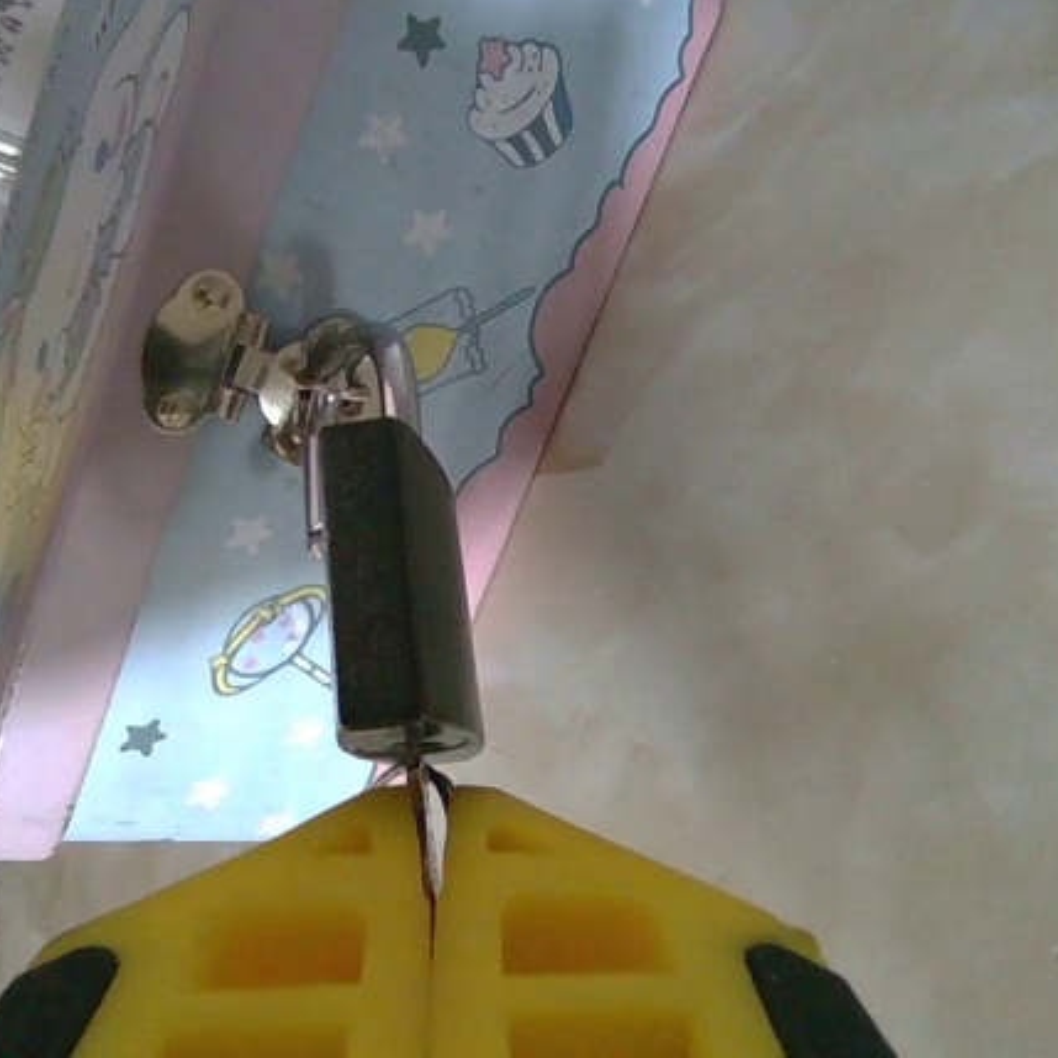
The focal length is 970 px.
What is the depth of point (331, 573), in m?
0.09
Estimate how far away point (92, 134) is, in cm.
16.2
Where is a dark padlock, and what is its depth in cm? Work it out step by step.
Pixel: (408, 701)
Endpoints: (383, 417), (412, 761)
Size in the image = sqrt((412 - 383)^2 + (761 - 417)^2) = 345 px
Real size: about 3.2 cm
Distance = focal length * real size / size in the image = 970 * 3.2 / 345 = 9.0 cm
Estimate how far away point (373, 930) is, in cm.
6.6
